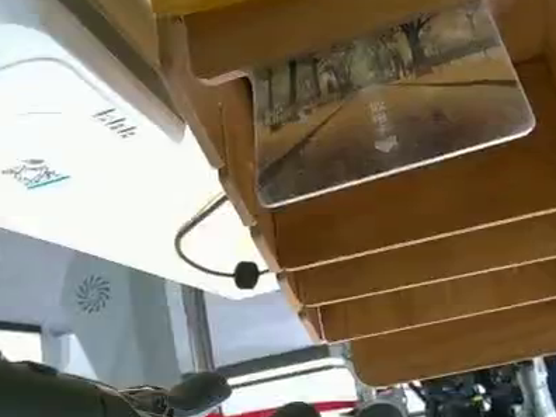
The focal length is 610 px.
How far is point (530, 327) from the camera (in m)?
0.257
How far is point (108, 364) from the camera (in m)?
1.468
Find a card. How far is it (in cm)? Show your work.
Pixel: (382, 98)
Opposite edges: (256, 140), (511, 62)
Size in the image = sqrt((511 - 256)**2 + (140 - 62)**2) = 267 px
Actual size ~ 5.6 cm
Depth = focal length * actual size / size in the image = 610 * 5.6 / 267 = 12.8 cm
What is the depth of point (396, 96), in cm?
12.9
